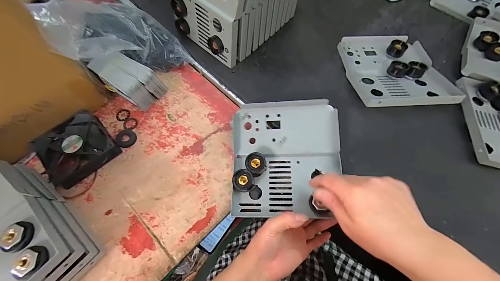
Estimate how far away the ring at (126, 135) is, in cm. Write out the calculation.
Opposite edges: (114, 138), (136, 138)
Actual size ≈ 3.6 cm
Size in the image = 136 − 114 = 22 px
Focal length ≈ 220 px
Depth = focal length × actual size / size in the image = 220 × 3.6 / 22 = 36.0 cm
